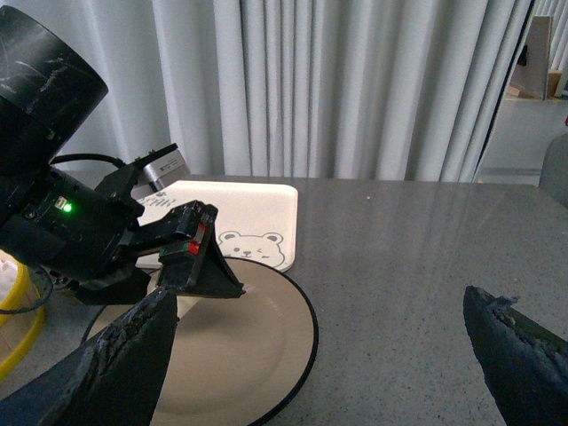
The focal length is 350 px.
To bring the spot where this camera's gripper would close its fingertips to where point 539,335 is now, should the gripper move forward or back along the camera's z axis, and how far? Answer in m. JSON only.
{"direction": "back", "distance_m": 0.024}

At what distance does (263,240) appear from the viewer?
0.542 meters

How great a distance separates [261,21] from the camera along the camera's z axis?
1.943ft

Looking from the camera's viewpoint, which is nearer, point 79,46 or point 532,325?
point 532,325

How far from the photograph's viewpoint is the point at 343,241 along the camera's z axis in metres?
0.551

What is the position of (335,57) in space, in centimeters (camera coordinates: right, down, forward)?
(9.3, -29.3, 64.3)

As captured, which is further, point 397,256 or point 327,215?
point 327,215

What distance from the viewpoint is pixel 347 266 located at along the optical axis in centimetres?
49.5

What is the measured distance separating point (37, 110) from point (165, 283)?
0.134 meters

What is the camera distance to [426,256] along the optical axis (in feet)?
1.705

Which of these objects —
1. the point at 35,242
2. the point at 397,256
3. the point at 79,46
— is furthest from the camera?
the point at 79,46

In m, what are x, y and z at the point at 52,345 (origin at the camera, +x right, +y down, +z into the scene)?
(-0.244, 0.135, 0.369)

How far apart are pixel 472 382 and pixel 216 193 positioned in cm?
50.3

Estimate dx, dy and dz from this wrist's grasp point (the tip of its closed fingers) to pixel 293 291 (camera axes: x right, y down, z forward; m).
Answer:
(0.002, 0.060, 0.292)

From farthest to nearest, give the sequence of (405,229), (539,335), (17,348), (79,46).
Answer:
1. (79,46)
2. (405,229)
3. (17,348)
4. (539,335)

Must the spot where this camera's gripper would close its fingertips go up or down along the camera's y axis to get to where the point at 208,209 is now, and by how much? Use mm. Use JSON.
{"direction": "up", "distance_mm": 28}

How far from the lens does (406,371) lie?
0.349 metres

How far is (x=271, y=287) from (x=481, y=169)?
0.570 m

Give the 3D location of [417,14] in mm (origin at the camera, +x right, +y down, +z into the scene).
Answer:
(223, -339, 586)

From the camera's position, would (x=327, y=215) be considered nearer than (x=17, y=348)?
No

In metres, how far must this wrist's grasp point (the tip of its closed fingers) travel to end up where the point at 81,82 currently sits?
0.190

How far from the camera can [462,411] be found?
31.4 cm

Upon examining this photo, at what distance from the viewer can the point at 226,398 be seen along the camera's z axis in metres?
0.311

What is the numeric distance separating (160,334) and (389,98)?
26.90 inches

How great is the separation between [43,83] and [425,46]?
1.980ft

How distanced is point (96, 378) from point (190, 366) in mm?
302

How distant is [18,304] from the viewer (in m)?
0.351
